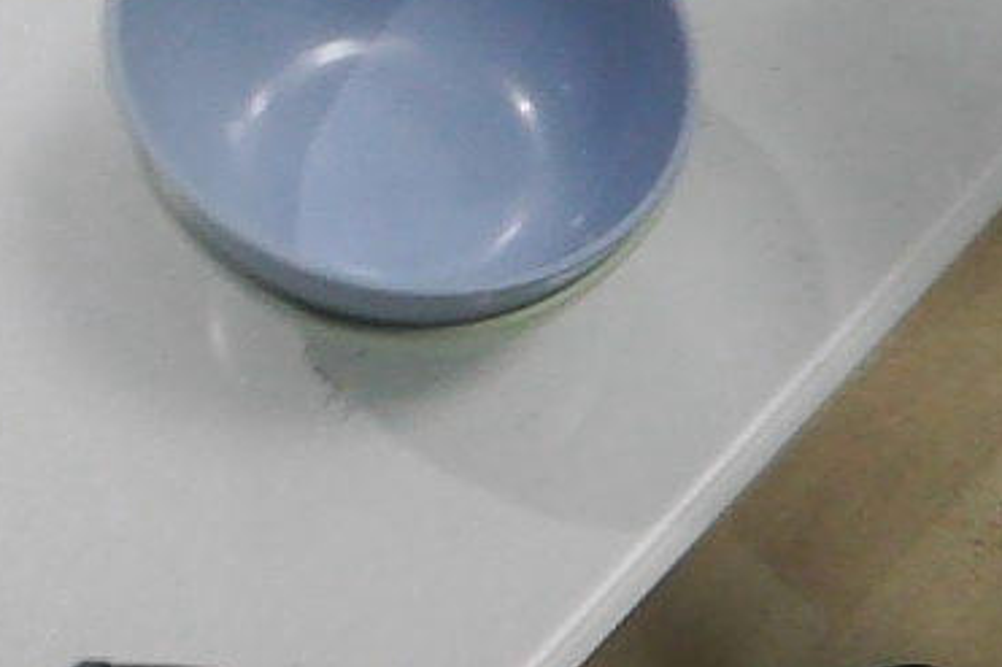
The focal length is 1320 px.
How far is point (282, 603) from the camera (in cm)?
33.2
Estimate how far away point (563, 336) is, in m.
0.357
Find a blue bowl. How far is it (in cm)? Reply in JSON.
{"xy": [406, 87], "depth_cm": 36.5}
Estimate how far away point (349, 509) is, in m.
0.340
